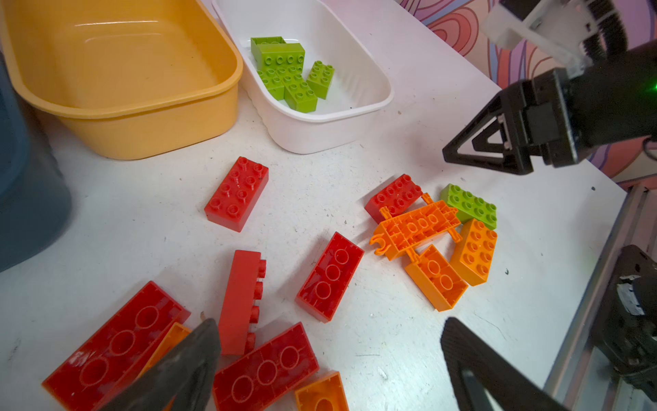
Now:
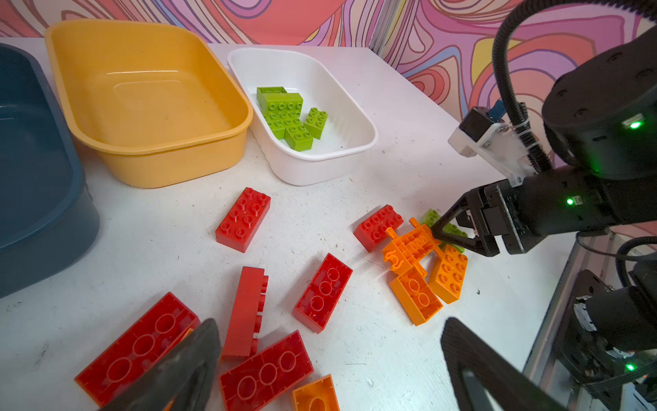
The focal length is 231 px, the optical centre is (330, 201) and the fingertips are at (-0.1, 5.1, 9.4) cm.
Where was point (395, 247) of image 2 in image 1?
[412, 223]
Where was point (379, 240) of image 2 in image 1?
[395, 216]
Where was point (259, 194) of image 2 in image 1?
[255, 165]
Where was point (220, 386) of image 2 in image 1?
[212, 387]
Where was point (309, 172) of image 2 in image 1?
[312, 137]
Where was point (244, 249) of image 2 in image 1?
[239, 228]
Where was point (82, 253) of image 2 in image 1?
[53, 235]
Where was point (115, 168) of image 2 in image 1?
[85, 137]
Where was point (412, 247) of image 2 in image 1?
[432, 223]
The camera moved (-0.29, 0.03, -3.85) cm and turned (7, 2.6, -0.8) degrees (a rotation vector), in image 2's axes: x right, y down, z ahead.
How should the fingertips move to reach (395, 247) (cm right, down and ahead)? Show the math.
Same point in image 1: (412, 223)
Lens distortion: small
Corrected for the turn = (412, 223) rotated by (-7, -2.6, 0.8) degrees = (401, 252)
Shift in x = 401 - 395 = 6 px, too small to triangulate
Depth ≈ 27.2 cm
Right of the camera ≈ 7.7 cm
Down from the camera ≈ 5.0 cm
Offset = (right, down, depth) - fingertips = (7.7, 5.0, 27.2) - (-0.1, 5.1, 9.4) = (7.8, -0.1, 17.8) cm
Between the fingers? no
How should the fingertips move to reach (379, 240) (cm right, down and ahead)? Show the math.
Same point in image 1: (395, 216)
Lens distortion: small
Corrected for the turn = (395, 216) rotated by (-7, -2.6, 0.8) degrees = (384, 245)
Shift in x = 384 - 379 = 5 px, too small to triangulate
Depth ≈ 28.2 cm
Right of the camera ≈ 6.0 cm
Down from the camera ≈ 4.5 cm
Offset = (right, down, depth) - fingertips = (6.0, 4.5, 28.2) - (-0.1, 5.1, 9.4) = (6.1, -0.6, 18.8) cm
Between the fingers? no
